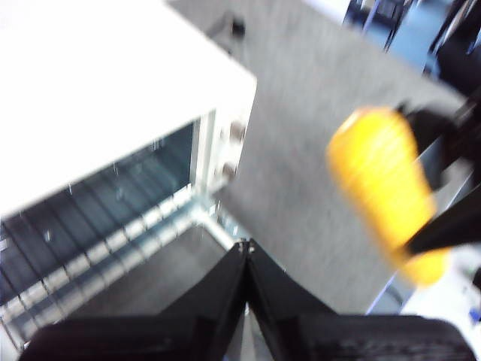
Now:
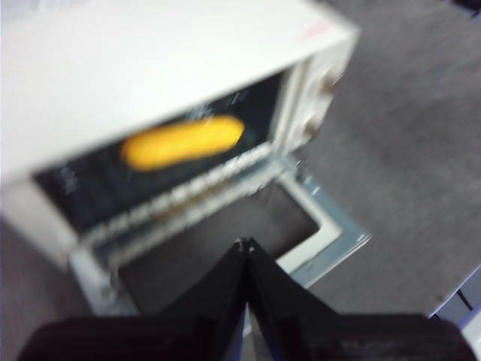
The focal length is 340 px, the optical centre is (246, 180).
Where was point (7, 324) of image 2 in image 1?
out of view
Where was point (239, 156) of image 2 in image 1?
[160, 204]
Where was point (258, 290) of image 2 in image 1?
on the gripper
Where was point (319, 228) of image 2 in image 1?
hidden
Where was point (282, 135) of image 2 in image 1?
[199, 179]
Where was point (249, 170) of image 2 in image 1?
[170, 214]
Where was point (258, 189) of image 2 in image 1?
[183, 230]
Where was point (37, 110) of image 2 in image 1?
out of view
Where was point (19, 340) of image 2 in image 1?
out of view
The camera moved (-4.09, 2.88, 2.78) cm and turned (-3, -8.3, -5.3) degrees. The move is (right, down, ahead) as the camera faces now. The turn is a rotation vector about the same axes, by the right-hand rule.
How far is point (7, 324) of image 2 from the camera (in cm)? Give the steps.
In image 1: out of view, so can't triangulate
Depth by eye ≈ 35.3 cm
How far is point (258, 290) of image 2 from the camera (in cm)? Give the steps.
In image 1: it moves with the camera, so can't triangulate
Depth by eye ≈ 9.5 cm
